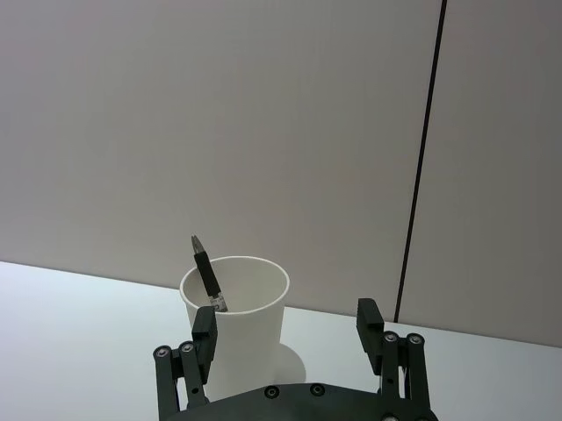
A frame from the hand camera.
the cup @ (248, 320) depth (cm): 24.5
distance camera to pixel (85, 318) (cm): 42.7
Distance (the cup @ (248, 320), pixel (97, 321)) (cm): 27.6
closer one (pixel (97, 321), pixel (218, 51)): pixel (218, 51)
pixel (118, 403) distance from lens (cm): 32.1
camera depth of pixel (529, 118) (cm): 30.6
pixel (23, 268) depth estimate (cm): 51.0
